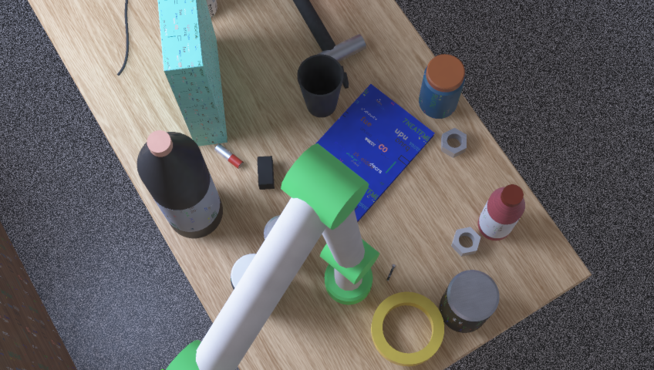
### Point (x=300, y=364) is how far from the camera? Answer in a sentence.
Seen from the camera, point (x=300, y=364) lies at a depth of 1.37 m.

### Using depth, how far is the block at (x=265, y=173) from the nut at (x=456, y=136)? Answer in a sentence.
The vector from the block at (x=265, y=173) to the nut at (x=456, y=136) has a length of 0.31 m.

### How much distance separates the camera from the nut at (x=456, y=136)? Answer in a sentence.
The nut at (x=456, y=136) appears at a camera distance of 1.47 m.

### Let me know the depth of the hammer at (x=325, y=36). Answer in a sentence.
The range from the camera to the hammer at (x=325, y=36) is 1.51 m.

### Quick one: depth of the block at (x=265, y=173)? Answer in a sentence.
In this image, the depth of the block at (x=265, y=173) is roughly 1.44 m.

### What is the distance between the camera and point (x=310, y=16)? Tell me briefly.
From the lens, point (x=310, y=16) is about 1.52 m away.

### Between point (x=400, y=358) and the hammer at (x=325, y=36), what's the distance? Answer in a sentence.
Taking depth into account, point (x=400, y=358) and the hammer at (x=325, y=36) are 0.54 m apart.

### Need depth of point (x=154, y=237) from the camera. Tell me briefly.
Measured from the camera, point (x=154, y=237) is 2.08 m away.

